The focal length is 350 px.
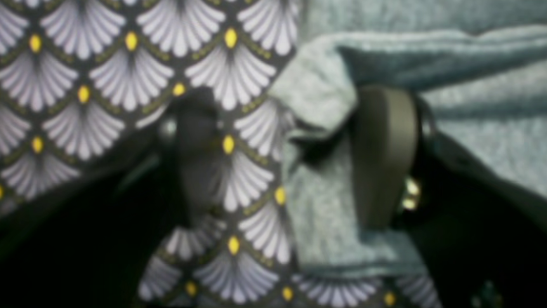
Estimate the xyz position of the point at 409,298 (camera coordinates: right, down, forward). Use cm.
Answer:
(5.4, 5.8, 13.9)

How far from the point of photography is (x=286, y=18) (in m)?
0.123

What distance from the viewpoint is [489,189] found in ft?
0.218

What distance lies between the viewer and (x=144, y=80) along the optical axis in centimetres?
13.4

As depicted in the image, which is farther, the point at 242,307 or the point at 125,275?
the point at 242,307

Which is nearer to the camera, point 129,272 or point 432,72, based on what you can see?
point 129,272

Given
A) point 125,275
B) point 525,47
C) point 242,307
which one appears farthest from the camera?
point 242,307

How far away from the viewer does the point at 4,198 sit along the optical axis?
5.88 inches

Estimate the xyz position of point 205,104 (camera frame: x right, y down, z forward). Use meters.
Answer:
(-0.021, -0.015, 0.106)

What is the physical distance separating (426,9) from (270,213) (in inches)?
3.67

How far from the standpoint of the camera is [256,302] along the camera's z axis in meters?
0.146

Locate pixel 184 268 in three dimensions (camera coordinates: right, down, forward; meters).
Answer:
(-0.036, 0.047, 0.147)

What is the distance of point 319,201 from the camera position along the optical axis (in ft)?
0.420

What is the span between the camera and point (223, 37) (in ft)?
0.418

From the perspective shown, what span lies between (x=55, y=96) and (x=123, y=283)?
3.76 inches

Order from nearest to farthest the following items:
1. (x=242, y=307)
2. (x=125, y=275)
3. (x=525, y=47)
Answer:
(x=125, y=275)
(x=525, y=47)
(x=242, y=307)

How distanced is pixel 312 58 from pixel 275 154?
0.137 feet

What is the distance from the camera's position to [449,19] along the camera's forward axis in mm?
112

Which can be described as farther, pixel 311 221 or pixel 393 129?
pixel 311 221

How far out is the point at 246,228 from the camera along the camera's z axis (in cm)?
14.0

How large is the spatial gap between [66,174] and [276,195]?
0.087 metres

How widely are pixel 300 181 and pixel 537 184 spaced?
0.087 metres

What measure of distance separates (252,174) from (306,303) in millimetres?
57
